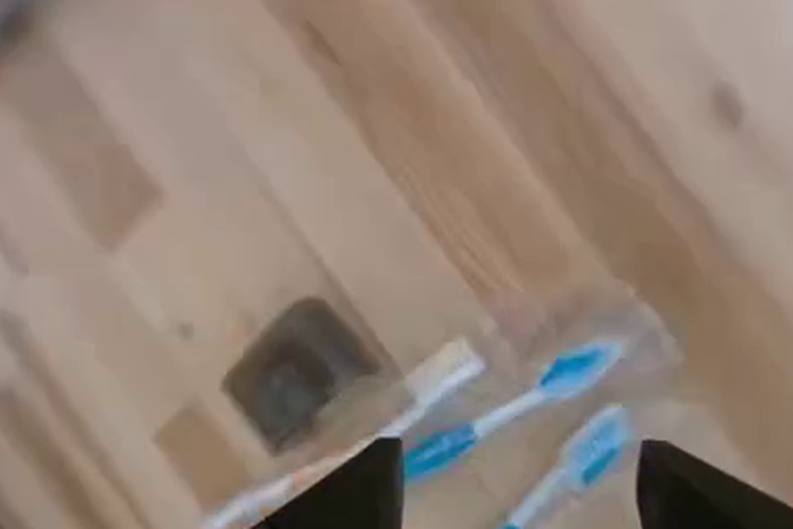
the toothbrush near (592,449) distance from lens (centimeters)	24
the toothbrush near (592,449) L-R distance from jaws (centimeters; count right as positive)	+4
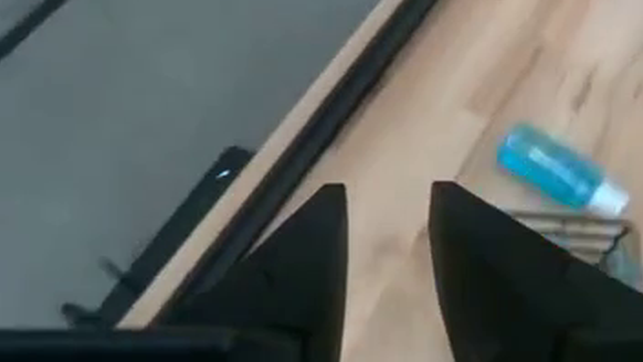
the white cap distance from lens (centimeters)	41
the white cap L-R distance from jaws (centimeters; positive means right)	+18
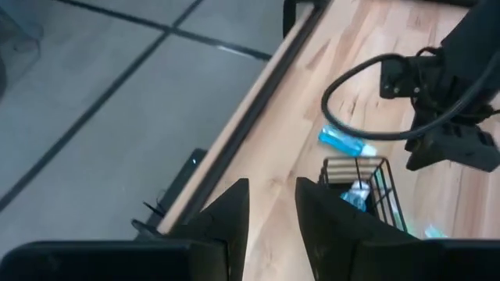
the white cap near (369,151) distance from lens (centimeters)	40
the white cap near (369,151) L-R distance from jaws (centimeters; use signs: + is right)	+18
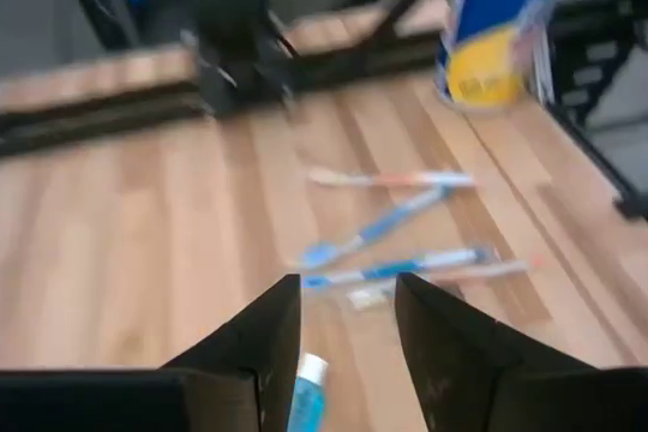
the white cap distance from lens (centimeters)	32
